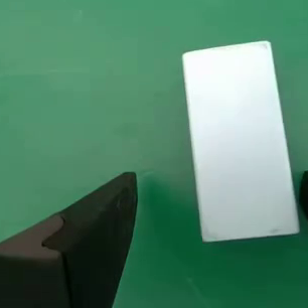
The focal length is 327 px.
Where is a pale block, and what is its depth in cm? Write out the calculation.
Location: (239, 140)
Edges: (226, 46), (251, 238)
Size in pixels = √((251 - 226)² + (238 - 46)²) = 194 px
Actual size ≈ 5.3 cm
Depth = focal length × actual size / size in pixels = 327 × 5.3 / 194 = 8.9 cm
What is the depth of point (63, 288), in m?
0.058
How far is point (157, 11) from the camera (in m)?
0.122
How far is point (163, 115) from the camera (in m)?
0.116
